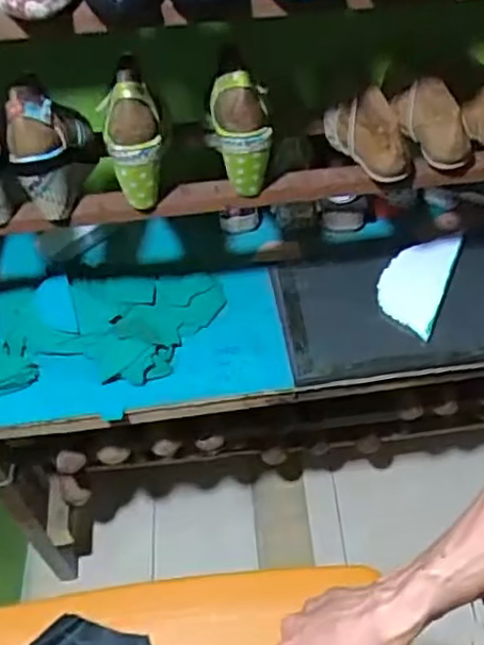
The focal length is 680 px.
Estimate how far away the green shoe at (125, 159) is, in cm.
79.8
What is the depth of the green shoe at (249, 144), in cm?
80.6
